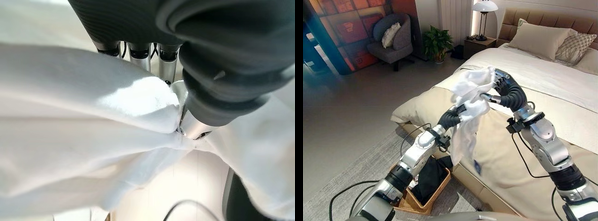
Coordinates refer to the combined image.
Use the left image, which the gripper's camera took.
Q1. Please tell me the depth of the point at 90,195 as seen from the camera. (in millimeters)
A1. approximately 124 millimeters

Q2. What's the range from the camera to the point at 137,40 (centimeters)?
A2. approximately 7.7 centimeters

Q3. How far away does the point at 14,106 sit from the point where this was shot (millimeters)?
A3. approximately 77 millimeters

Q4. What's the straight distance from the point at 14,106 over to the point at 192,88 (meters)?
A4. approximately 0.094 meters

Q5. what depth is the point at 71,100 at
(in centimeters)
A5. approximately 6.8 centimeters

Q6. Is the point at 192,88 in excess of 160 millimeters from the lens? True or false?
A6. false

